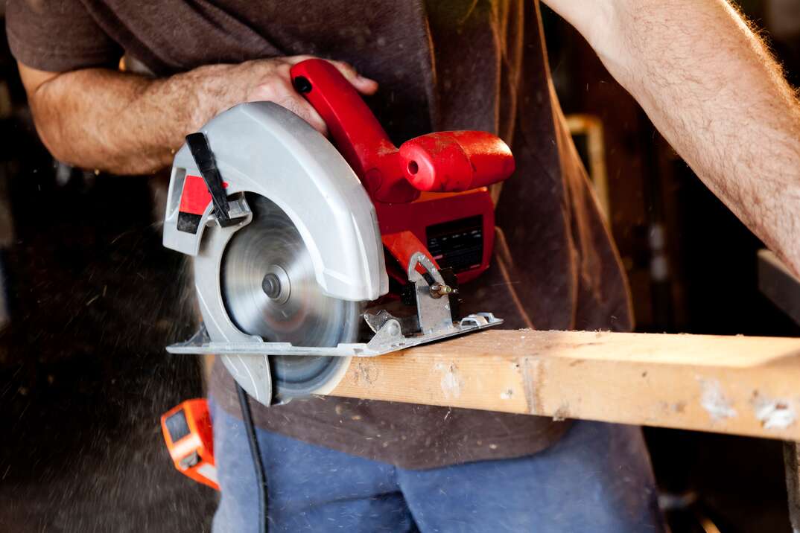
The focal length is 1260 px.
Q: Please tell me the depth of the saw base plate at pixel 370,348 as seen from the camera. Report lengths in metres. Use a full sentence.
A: The scene depth at the saw base plate at pixel 370,348 is 0.973 m.
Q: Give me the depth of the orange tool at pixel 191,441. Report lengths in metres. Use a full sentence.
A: Along the camera's viewing axis, the orange tool at pixel 191,441 is 1.306 m out.
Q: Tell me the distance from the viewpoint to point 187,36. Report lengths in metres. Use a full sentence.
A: The z-distance from the camera to point 187,36 is 1.234 m.
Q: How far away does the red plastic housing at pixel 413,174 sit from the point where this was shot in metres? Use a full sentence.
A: In camera coordinates, the red plastic housing at pixel 413,174 has a depth of 0.995 m.
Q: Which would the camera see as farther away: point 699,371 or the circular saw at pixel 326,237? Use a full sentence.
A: Comparing point 699,371 with the circular saw at pixel 326,237, the object at greater depth is the circular saw at pixel 326,237.
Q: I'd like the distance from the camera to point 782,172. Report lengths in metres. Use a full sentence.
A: The depth of point 782,172 is 0.864 m.
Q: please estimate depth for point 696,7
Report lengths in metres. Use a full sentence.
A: The scene depth at point 696,7 is 0.945 m.
